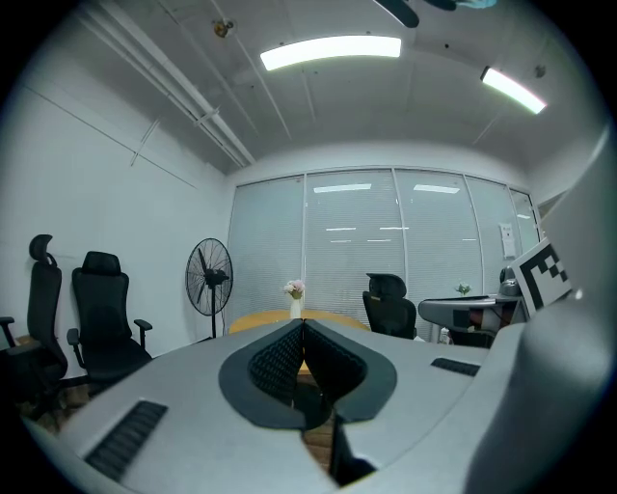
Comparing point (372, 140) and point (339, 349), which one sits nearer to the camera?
point (339, 349)

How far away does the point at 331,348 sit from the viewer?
0.260 ft

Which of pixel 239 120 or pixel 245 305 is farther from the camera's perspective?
pixel 239 120

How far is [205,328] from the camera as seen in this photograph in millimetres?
1665

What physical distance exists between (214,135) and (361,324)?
8.630ft

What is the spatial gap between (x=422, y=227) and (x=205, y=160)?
301.5 centimetres

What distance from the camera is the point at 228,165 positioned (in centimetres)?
218.7

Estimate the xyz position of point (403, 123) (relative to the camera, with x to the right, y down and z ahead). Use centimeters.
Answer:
(148.3, -190.1, 160.1)

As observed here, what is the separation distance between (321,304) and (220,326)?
1.50 meters

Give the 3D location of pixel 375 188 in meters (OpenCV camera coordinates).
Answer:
(0.812, -0.696, 1.575)

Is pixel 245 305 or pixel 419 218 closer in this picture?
pixel 419 218

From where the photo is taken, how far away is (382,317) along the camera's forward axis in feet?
3.08

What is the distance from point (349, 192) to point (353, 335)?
1.78m

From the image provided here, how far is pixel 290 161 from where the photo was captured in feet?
6.22

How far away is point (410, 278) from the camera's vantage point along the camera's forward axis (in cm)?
133.9

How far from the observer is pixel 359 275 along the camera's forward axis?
1.48 meters

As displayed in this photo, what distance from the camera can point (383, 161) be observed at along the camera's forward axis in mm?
1590

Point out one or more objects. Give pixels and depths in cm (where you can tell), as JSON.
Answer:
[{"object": "table", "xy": [255, 322]}, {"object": "vase", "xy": [294, 306], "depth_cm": 98.0}]
